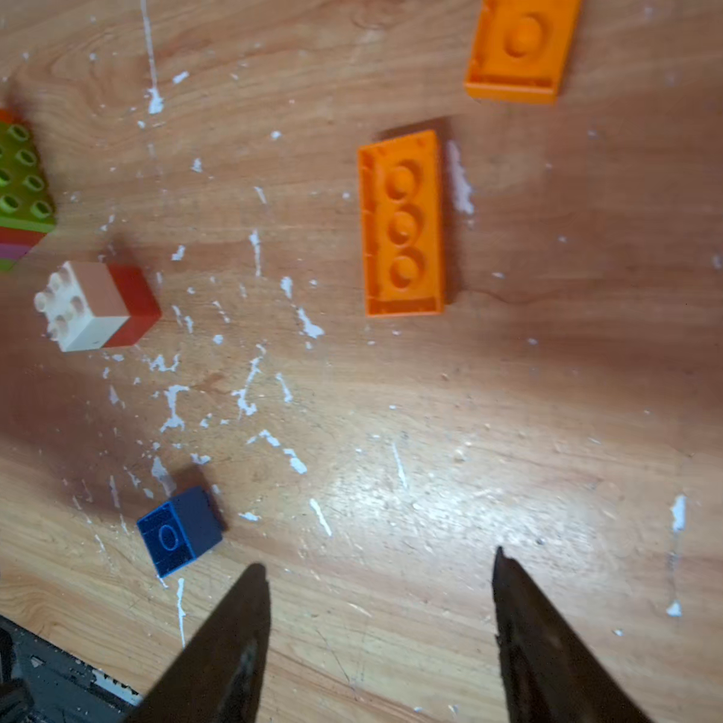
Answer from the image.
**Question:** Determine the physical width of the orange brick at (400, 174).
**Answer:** 32 millimetres

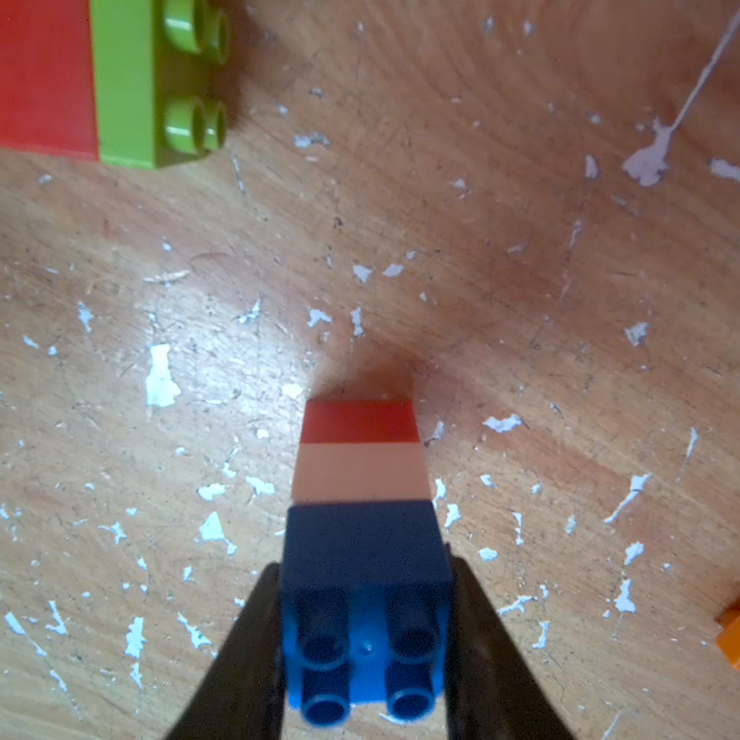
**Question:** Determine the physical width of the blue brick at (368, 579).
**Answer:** 30 millimetres

